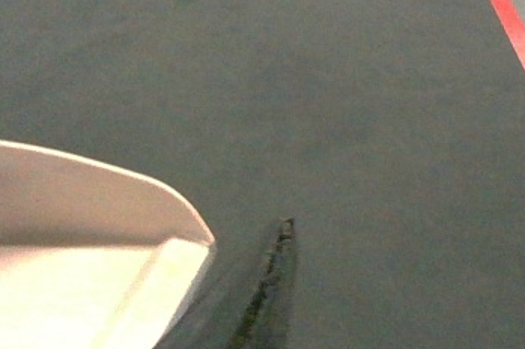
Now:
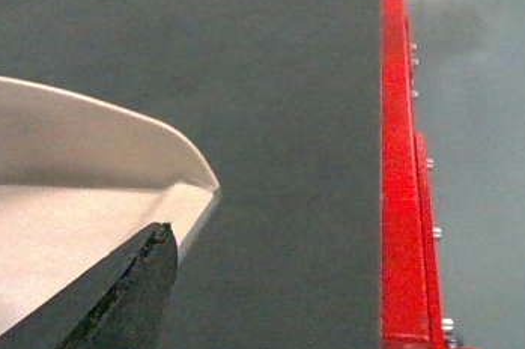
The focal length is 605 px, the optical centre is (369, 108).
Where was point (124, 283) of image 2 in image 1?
on the gripper
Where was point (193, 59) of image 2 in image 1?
[344, 99]
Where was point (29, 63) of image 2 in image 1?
[175, 110]
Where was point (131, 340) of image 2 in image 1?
on the gripper
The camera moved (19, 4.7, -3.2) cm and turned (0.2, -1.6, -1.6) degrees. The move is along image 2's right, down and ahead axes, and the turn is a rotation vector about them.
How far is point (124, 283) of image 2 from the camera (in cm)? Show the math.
In image 1: it moves with the camera, so can't triangulate
Depth by eye ≈ 8.2 cm
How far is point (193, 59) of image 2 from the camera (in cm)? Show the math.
In image 1: (344, 99)
Lens distortion: small
Without the rotation = (344, 99) rotated by (-0.2, 1.6, 1.6) degrees = (361, 101)
Parallax in x = 361 - 193 = 168 px
Pixels from centre = 361 - 369 = -8 px
Depth = (focal length * move right - pixels from centre * move ahead) / parallax = (605 * 19 - (-8) * (-3.2)) / 168 = (11495 - 25.6) / 168 = 11469.4 / 168 = 68.3 cm
